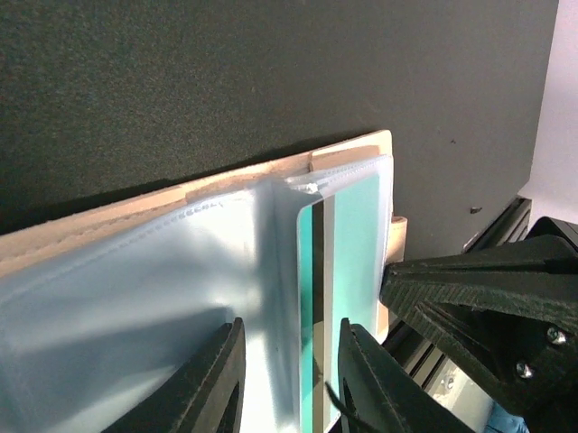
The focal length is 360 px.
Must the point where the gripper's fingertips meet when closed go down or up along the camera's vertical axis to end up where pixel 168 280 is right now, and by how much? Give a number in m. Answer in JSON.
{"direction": "up", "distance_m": 0.020}

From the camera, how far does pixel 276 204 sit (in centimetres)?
9.7

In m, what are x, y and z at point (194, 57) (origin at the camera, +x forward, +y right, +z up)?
(0.078, -0.021, 0.036)

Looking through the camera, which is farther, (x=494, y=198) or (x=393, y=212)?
(x=494, y=198)

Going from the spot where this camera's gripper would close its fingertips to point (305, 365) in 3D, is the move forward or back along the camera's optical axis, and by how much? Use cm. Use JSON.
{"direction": "forward", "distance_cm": 1.8}

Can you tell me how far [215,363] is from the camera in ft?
0.23

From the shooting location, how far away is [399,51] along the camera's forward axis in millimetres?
150

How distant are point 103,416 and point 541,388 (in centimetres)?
15.4

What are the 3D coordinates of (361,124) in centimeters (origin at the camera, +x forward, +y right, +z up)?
(13.7, 2.8, 3.6)

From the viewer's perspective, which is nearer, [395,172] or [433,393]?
[395,172]

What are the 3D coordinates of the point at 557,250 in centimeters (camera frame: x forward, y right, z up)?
(14.5, 11.1, -1.3)

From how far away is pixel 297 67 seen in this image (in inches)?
4.09

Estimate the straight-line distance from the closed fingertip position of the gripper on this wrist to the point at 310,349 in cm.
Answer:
1.9

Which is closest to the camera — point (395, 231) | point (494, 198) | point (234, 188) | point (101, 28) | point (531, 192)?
point (101, 28)

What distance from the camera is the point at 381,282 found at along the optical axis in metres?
0.15

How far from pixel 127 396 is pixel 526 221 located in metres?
0.64

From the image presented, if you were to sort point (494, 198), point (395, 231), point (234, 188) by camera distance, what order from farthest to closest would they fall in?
point (494, 198), point (395, 231), point (234, 188)

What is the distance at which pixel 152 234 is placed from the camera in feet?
0.24

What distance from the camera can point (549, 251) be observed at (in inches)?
5.73

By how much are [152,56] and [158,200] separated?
0.03 metres

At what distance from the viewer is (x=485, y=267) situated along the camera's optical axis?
14.6cm

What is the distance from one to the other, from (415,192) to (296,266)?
0.383 feet

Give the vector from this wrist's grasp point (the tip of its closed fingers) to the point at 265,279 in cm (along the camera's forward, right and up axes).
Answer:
(0.5, -0.7, 1.6)

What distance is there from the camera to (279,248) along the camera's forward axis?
0.10 meters

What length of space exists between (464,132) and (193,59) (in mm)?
218

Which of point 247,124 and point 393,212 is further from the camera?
point 393,212
